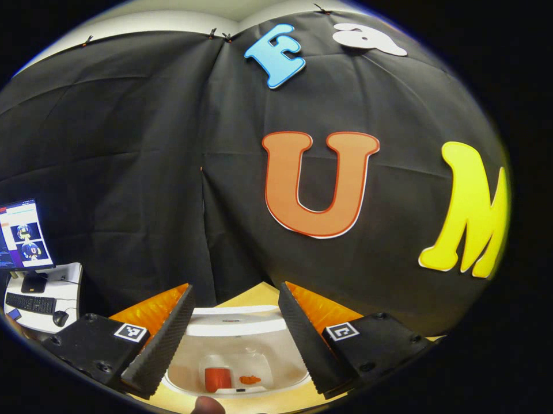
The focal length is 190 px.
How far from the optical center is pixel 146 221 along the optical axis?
0.542 m

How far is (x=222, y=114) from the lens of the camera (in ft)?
1.763

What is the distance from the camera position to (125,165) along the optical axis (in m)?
0.454

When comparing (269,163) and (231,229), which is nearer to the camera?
(269,163)

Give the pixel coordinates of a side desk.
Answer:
(67,276)

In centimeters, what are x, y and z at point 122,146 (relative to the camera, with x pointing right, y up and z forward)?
(-50.2, 24.4, 42.9)

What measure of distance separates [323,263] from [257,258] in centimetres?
23.6

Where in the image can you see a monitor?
[15,233]

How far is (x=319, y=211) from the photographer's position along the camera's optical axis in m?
0.440

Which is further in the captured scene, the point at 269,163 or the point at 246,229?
the point at 246,229

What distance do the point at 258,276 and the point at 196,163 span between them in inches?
21.45

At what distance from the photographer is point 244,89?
49.6 centimetres

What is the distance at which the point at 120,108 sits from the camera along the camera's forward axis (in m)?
0.370

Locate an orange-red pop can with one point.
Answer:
[218,379]

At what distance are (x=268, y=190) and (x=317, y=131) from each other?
22.2 centimetres

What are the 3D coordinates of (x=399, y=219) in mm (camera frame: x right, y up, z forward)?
(264, -26, 327)

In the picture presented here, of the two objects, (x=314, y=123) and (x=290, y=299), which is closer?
(x=290, y=299)

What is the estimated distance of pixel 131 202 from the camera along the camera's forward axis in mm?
498

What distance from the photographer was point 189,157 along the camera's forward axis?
0.583 meters

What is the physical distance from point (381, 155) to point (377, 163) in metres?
0.023
